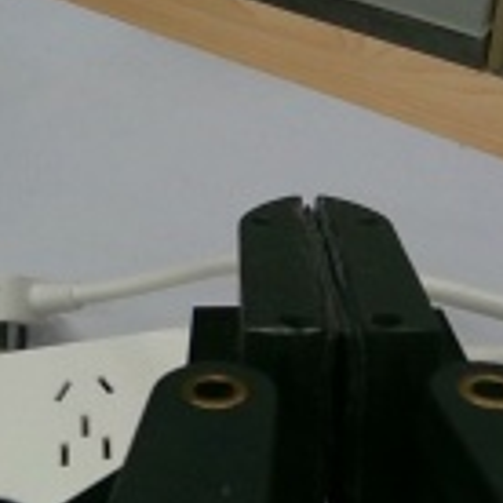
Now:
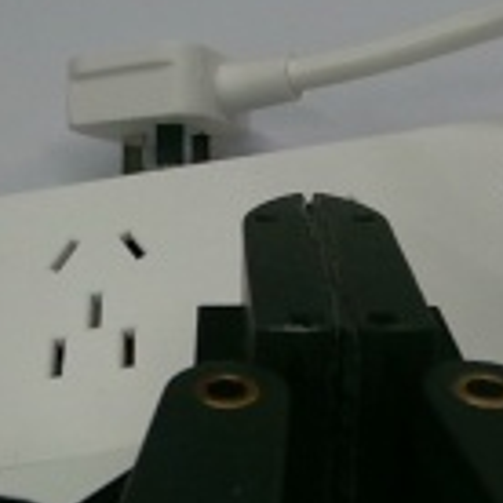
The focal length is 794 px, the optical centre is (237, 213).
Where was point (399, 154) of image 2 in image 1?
[136, 348]
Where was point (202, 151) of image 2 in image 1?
[21, 339]
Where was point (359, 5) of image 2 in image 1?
[146, 223]
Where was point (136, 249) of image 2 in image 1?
out of view
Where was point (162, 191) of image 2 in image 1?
out of view
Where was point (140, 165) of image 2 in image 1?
out of view
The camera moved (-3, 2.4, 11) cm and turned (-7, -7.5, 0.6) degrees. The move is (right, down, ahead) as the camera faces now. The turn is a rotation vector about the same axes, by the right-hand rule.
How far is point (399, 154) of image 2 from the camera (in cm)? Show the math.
Match in image 1: (136, 348)
Lens distortion: small
Without the rotation = (136, 348) rotated by (7, 7.5, -0.6) degrees = (242, 249)
Disparity in x = 242 - 399 = -157 px
Pixels from centre = 242 - 237 = 5 px
Depth = (focal length * move right - pixels from centre * move ahead) / disparity = (794 * (-3) - 5 * 11) / (-157) = (-2382 - 55) / (-157) = -2437 / (-157) = 15.5 cm
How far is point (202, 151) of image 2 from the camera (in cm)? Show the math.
Match in image 1: (21, 339)
Lens distortion: small
Without the rotation = (21, 339) rotated by (7, 7.5, -0.6) degrees = (132, 240)
Disparity in y = 240 - 151 = 89 px
Pixels from centre = 240 - 213 = 27 px
Depth = (focal length * move down - pixels from centre * move ahead) / disparity = (794 * 2.4 - 27 * 11) / 89 = (1905.6 - 297) / 89 = 1608.6 / 89 = 18.1 cm
